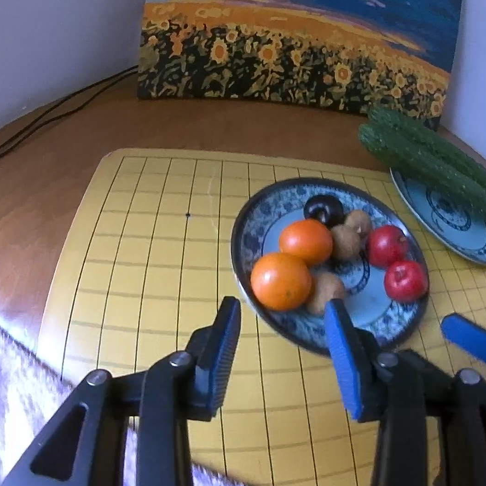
Input: The orange at <280, 276> and the yellow grid board at <142, 274>: distance, in millimetres? Say it as you would aloud.
Output: Ninety millimetres
Input: The small brown fruit at <329, 287> and the fruit plate at <260, 222>: distance, in millimetres? Say it as you would aloud.
Output: Seventy-two millimetres
Input: how far away is the yellow grid board at <142, 274> from the camera in this shot
Give it in millimetres. Say it as you would aloud.
Output: One hundred sixty-four millimetres
